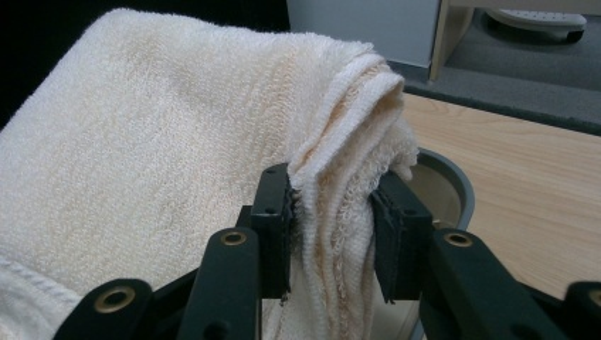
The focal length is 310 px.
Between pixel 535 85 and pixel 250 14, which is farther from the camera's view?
pixel 535 85

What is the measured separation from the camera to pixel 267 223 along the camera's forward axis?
74mm

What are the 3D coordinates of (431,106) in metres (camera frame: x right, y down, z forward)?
(0.157, -0.075, 0.366)

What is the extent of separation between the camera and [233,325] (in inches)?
1.88

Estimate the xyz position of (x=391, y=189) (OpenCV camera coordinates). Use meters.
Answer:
(0.026, 0.005, 0.085)

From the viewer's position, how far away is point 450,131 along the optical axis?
13.15 inches

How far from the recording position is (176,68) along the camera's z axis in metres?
0.139

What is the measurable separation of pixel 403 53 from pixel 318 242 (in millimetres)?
1409

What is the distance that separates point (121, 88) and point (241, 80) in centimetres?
7.0

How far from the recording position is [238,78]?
0.120 meters

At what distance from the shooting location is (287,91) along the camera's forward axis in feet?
0.348

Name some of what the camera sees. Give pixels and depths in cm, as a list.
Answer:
- folded cream towel [162,142]: 13.8 cm

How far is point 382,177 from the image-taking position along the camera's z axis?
0.093m

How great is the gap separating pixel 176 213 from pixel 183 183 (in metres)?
0.013

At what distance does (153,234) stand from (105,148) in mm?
50

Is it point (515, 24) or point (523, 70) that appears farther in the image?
point (515, 24)

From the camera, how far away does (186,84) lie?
137mm

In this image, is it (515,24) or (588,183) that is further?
(515,24)
